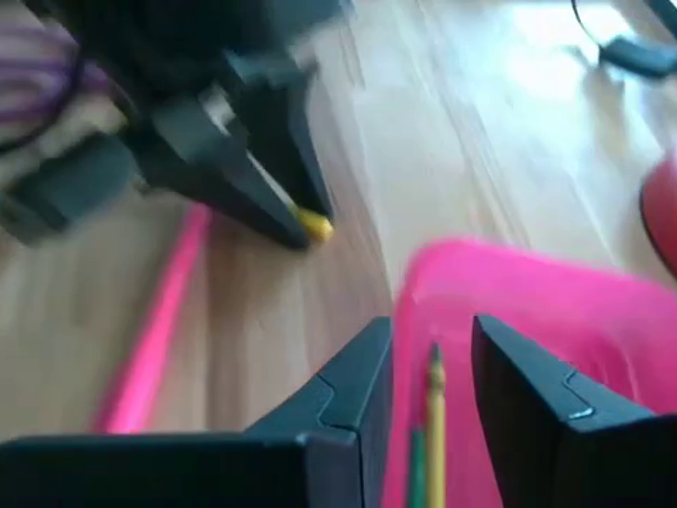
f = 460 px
To push the pink marker at <154, 333> off the nearer of the photo's left and right edges, which side of it do I poke, left or right?
Answer:
right
If the thin pencil at <435, 409> and the pink marker at <154, 333> traded places, would the pink marker at <154, 333> then be on the right or left of the thin pencil at <435, 409> in the photo?
Answer:
right
